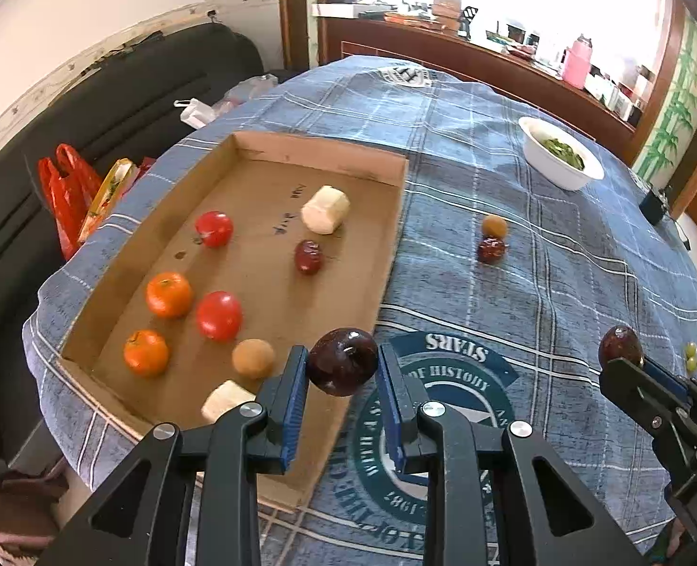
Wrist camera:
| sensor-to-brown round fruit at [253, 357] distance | 16.9 centimetres |
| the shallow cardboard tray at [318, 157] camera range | 29.6 centimetres |
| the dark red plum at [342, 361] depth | 10.6 centimetres |
